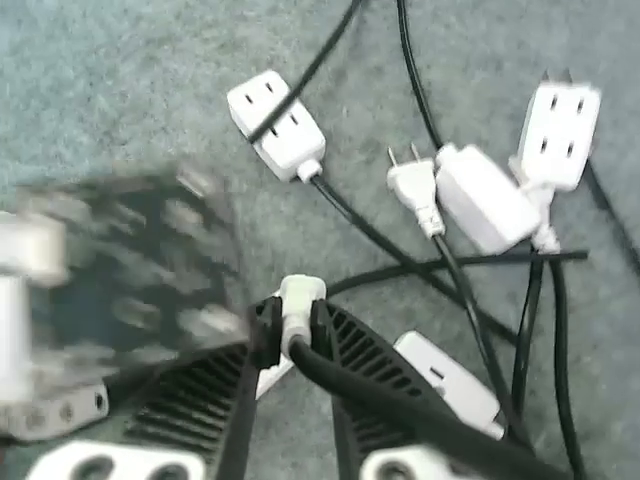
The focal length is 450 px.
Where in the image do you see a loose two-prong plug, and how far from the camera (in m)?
[412, 185], 0.220 m

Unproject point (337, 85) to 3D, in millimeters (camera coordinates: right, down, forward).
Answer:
(4, -85, 246)

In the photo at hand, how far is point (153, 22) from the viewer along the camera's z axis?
0.827 feet

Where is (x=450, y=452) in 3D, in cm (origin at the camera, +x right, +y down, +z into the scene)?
(2.0, 3.5, 7.6)

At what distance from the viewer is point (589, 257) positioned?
0.226 meters

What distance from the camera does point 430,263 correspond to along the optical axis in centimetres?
22.0

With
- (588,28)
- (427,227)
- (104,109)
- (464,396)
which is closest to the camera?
(464,396)

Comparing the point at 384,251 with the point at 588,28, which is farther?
the point at 588,28

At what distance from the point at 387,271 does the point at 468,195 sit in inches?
2.03

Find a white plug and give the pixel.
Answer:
(300, 292)

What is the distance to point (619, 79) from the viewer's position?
0.834 ft

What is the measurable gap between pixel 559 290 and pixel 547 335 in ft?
0.073

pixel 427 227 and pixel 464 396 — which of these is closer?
pixel 464 396

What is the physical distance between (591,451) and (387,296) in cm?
11.3

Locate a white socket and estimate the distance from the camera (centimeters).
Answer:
(275, 125), 21.4 centimeters

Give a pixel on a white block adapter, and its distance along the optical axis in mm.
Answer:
(484, 199), 207 mm

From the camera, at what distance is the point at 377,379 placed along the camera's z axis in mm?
97

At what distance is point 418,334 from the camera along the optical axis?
0.213 metres

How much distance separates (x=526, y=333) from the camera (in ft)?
0.684

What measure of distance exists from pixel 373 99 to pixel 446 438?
20.0 centimetres

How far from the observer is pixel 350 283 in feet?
0.703
